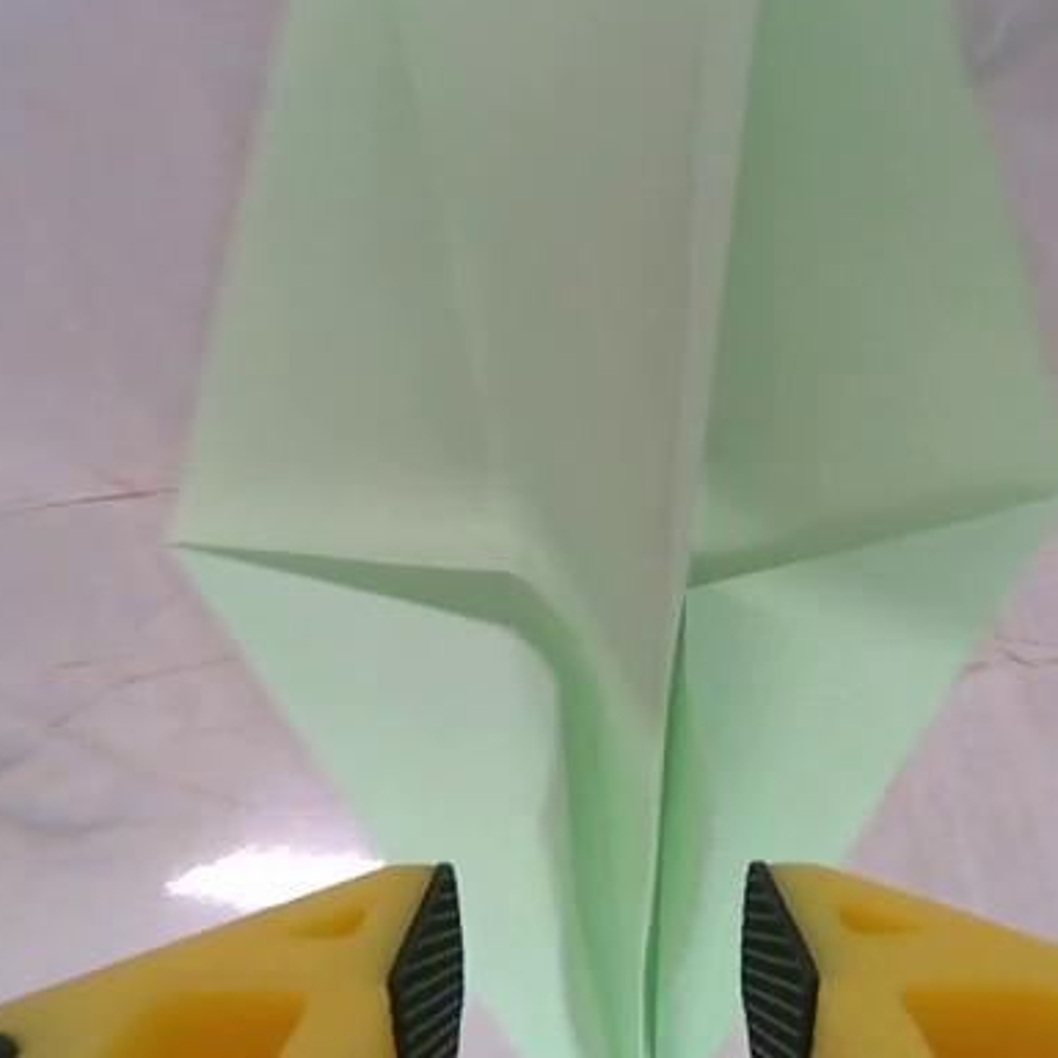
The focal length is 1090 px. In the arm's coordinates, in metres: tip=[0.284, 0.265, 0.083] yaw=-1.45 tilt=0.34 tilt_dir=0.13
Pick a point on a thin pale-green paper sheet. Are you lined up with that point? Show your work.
Thin pale-green paper sheet: at (632, 458)
Going straight down, the gripper lands at: (600, 686)
Gap right in the picture ≈ 0.005 m
Gap up in the picture ≈ 0.035 m
Picture right, in the arm's axes = (cos(yaw), sin(yaw)) = (cos(-1.45), sin(-1.45)) = (0.121, -0.993)
Picture up, in the arm's axes = (-sin(yaw), cos(yaw)) = (0.993, 0.121)
Move = gap right × picture right + gap up × picture up = 0.005 × (0.121, -0.993) + 0.035 × (0.993, 0.121) = (0.035, -0.001) m
Goal = tip + move = (0.284, 0.265) + (0.035, -0.001) = (0.319, 0.264) m
Distance to move = √(0.035² + (-0.001)²) = 0.035 m
Lined up (within 0.02 m)? 0.035 ≥ 0.02, so no
